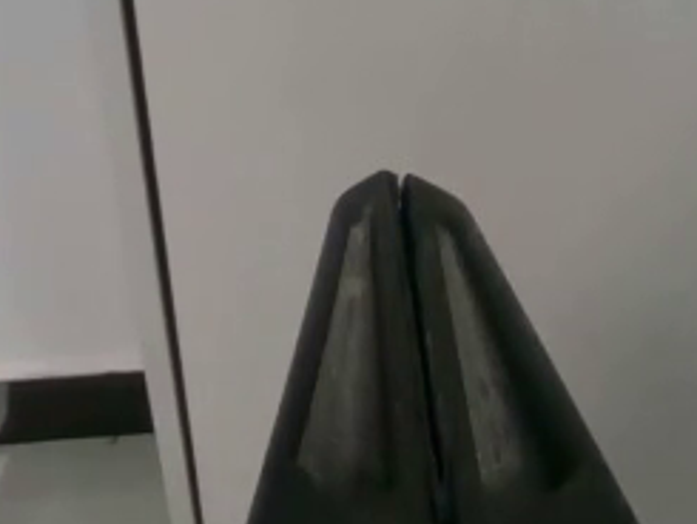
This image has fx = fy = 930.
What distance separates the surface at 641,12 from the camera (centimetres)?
31.5 cm
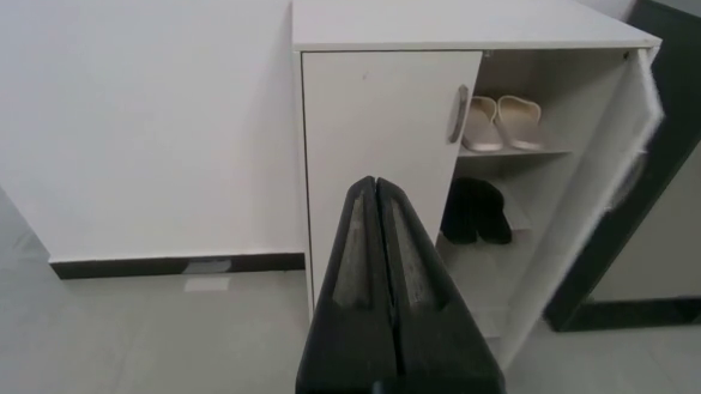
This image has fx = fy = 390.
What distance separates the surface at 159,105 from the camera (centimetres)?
84.2 cm
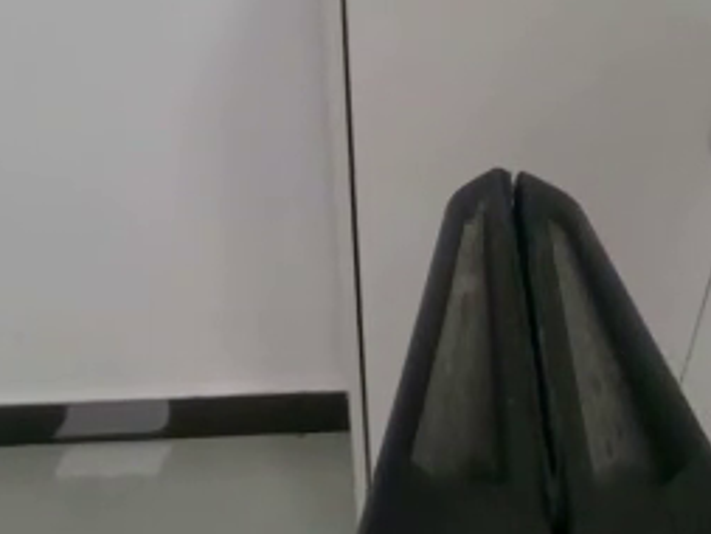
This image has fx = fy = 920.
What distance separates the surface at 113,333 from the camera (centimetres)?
105.9 cm
